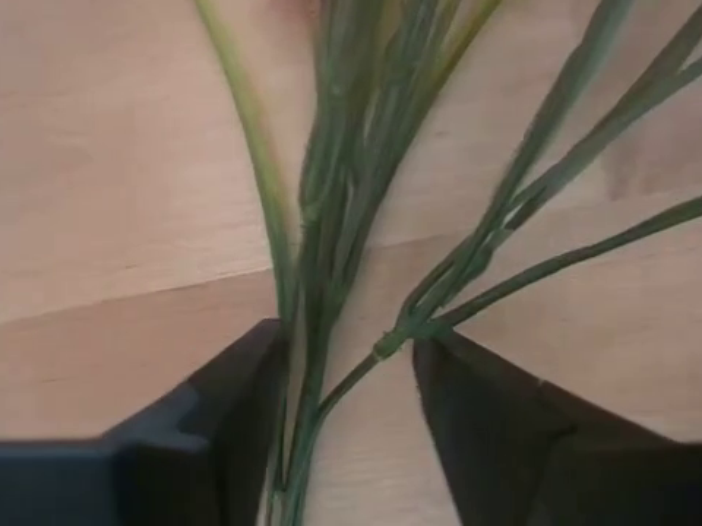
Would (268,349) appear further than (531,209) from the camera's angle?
No

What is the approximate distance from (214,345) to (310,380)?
2.6 centimetres

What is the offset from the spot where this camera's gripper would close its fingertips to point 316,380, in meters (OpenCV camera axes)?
(-0.010, 0.012, 0.008)

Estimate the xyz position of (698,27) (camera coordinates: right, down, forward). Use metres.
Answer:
(0.075, -0.051, 0.109)

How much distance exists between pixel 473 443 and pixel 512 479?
11 millimetres

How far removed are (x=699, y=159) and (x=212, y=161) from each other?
11.2 centimetres

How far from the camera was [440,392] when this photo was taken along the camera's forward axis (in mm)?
90

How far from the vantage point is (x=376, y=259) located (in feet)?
0.384

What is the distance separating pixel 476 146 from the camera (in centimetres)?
11.4

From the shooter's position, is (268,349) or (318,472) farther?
(318,472)

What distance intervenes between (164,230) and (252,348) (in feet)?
0.167

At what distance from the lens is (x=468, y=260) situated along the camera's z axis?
0.115 meters

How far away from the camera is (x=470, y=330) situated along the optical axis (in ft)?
0.377

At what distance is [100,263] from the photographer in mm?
119

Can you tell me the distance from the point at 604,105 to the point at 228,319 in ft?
0.333

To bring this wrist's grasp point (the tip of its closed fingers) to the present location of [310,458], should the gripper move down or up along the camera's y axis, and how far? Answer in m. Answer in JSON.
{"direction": "down", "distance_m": 0.031}

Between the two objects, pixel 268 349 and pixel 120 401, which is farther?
pixel 120 401

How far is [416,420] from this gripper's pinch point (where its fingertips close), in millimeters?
25

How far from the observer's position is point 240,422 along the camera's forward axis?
0.060m

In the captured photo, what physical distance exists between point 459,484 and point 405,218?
5.9 centimetres

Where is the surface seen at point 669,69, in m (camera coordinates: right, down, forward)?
(0.070, -0.043, 0.110)

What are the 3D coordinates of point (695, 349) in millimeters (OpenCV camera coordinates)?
(75, 19, 109)

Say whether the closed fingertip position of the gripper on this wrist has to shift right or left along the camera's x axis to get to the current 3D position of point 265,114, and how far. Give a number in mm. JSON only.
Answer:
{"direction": "left", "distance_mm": 22}

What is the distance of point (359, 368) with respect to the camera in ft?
0.384

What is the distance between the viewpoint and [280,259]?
0.386 feet
